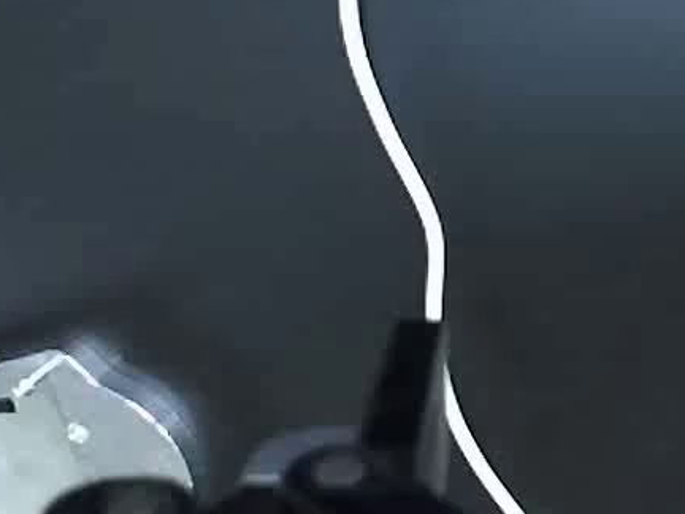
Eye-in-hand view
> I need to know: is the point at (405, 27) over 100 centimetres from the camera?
no
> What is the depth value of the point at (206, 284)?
The depth is 74.0 centimetres.
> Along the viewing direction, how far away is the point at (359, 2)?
Close to 62.8 centimetres.
